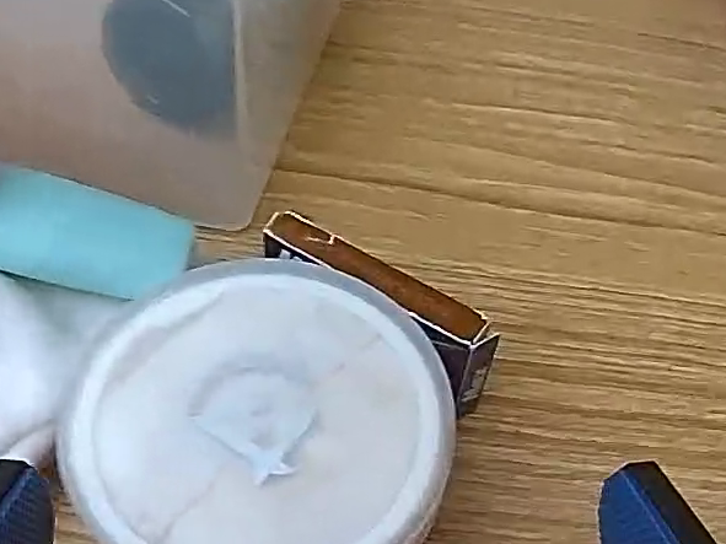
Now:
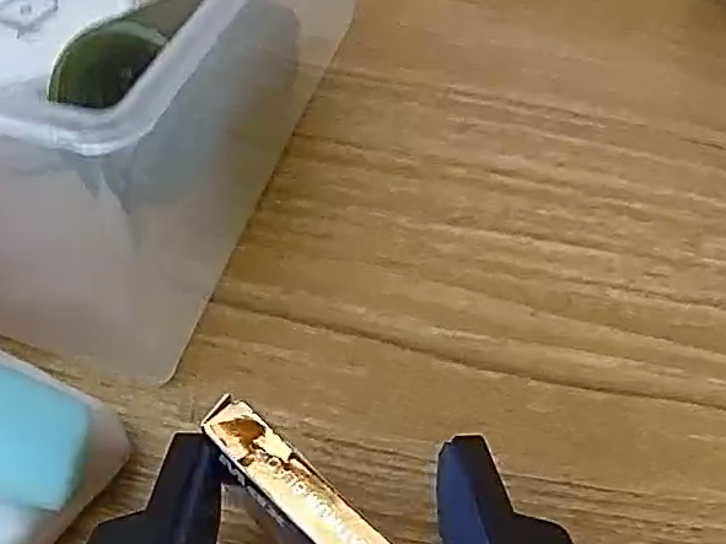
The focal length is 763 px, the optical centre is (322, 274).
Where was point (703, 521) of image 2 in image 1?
[713, 317]
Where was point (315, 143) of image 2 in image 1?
[346, 49]
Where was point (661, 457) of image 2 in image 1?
[670, 270]
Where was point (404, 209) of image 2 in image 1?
[430, 95]
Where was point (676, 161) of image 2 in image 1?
[657, 54]
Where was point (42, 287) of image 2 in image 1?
[141, 144]
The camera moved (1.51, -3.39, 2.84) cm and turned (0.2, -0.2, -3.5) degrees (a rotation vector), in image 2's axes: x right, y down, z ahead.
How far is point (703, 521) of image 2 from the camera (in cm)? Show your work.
Match in image 1: (713, 317)
Lens distortion: too large to triangulate
Depth by eye ≈ 13.6 cm
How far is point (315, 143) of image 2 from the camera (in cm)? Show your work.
Match in image 1: (346, 49)
Lens distortion: too large to triangulate
Depth by eye ≈ 20.8 cm
